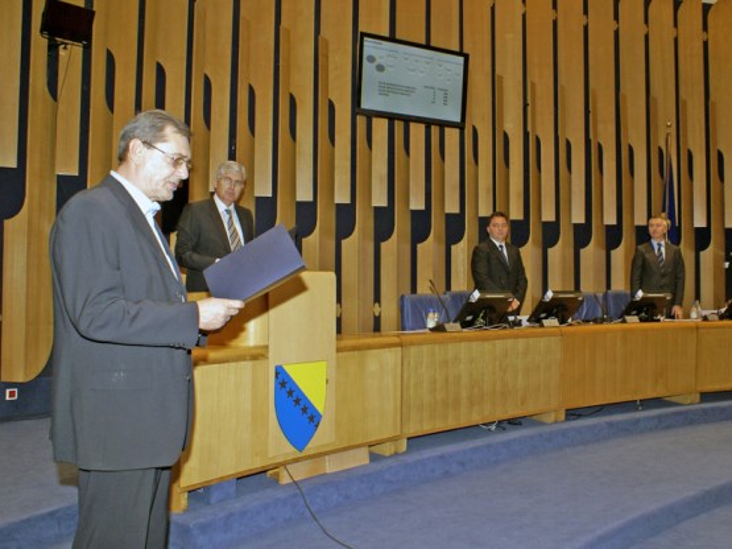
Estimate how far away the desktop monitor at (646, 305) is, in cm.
493.8
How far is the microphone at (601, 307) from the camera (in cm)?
482.0
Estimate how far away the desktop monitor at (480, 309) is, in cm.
407.0
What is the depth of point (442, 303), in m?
3.990
